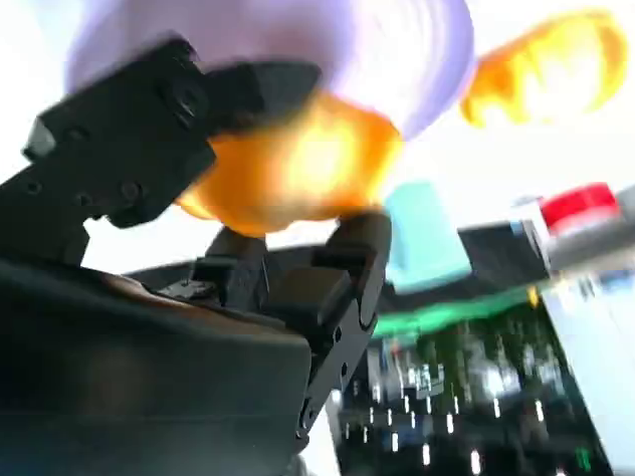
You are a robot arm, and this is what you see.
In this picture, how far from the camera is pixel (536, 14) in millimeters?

~210 mm

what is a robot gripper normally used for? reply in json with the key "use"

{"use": "grasping and holding objects"}

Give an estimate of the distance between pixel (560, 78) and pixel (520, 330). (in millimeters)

~4023 mm

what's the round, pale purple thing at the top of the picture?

it looks like a plate or shallow bowl.

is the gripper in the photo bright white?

no, it's black

